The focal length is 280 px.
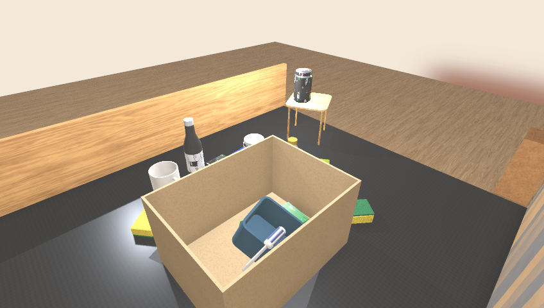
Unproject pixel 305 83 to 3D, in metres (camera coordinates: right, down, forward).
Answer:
(0.131, -0.281, 1.124)

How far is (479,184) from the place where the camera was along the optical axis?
228.9 cm

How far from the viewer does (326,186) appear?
0.757 m

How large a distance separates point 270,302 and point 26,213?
32.01 inches

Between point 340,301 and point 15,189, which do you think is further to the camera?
point 15,189

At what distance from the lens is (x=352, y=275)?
70.7 cm

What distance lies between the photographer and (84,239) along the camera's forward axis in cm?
79.0

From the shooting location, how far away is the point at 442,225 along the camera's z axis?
84.8 cm

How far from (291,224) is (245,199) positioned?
0.234 m

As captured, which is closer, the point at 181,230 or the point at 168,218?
the point at 168,218

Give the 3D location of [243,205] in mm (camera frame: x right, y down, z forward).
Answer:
(-88, 158, 878)

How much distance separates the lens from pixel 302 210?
2.871 ft

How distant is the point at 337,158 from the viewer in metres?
1.142

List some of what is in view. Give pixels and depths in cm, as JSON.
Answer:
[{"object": "jar", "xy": [303, 85], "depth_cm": 113.0}, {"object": "screwdriver", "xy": [268, 244], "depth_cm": 56.7}, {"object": "bottle", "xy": [192, 147], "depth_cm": 93.1}]

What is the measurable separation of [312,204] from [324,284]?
222 mm

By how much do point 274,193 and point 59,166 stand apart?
27.55 inches

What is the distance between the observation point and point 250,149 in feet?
2.609

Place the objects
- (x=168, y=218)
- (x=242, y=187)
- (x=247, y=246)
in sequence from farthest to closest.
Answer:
(x=242, y=187), (x=168, y=218), (x=247, y=246)
